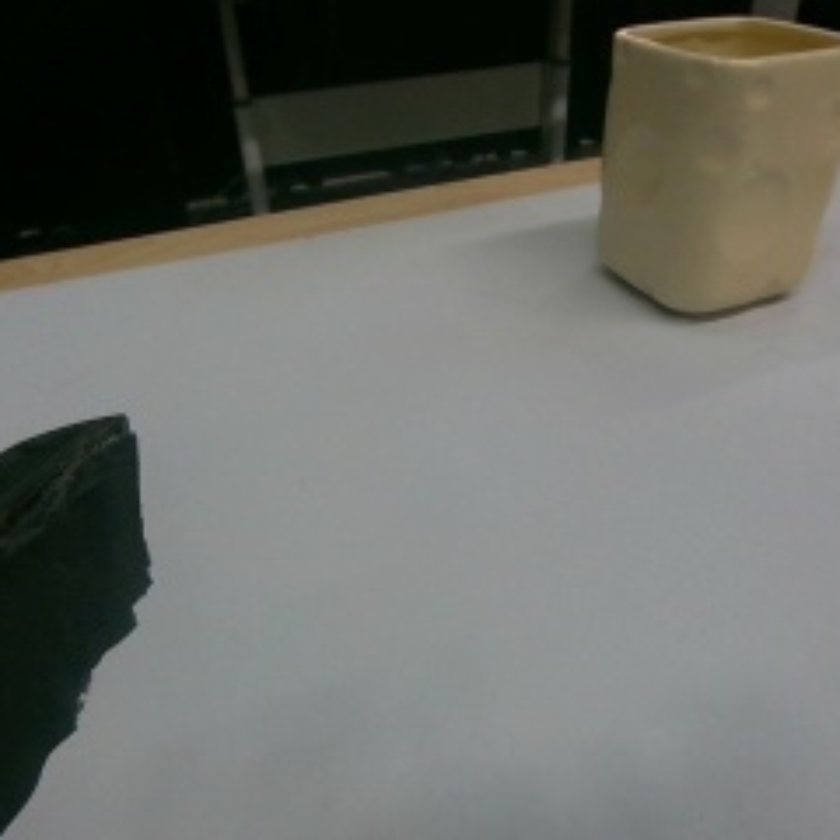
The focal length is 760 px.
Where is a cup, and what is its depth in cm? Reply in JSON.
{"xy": [736, 89], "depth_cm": 28.3}
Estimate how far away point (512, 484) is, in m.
0.261
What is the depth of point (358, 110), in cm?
171.0
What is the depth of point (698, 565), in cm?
23.0
